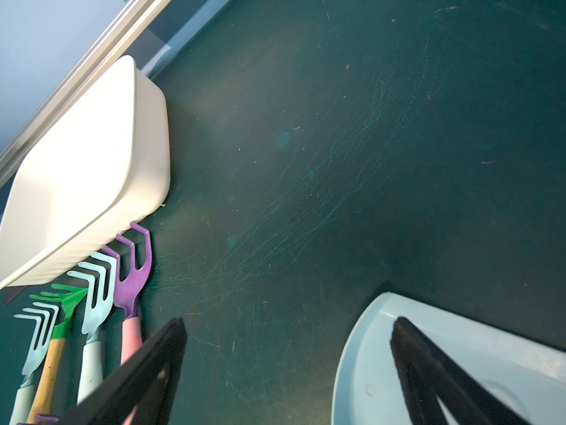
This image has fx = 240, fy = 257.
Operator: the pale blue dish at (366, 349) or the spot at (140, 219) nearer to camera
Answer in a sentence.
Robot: The pale blue dish at (366, 349) and the spot at (140, 219) differ in depth, and the closer of them is the pale blue dish at (366, 349).
